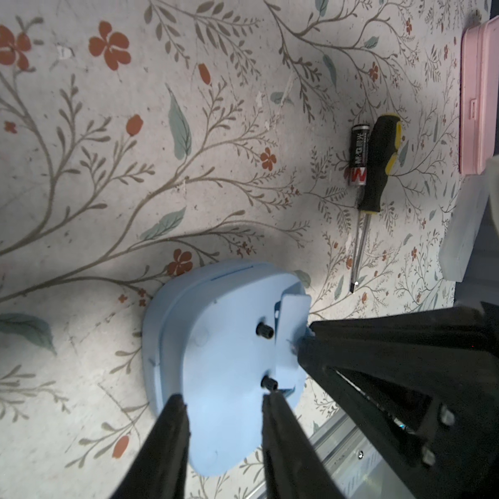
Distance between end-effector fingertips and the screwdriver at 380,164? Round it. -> 9 in
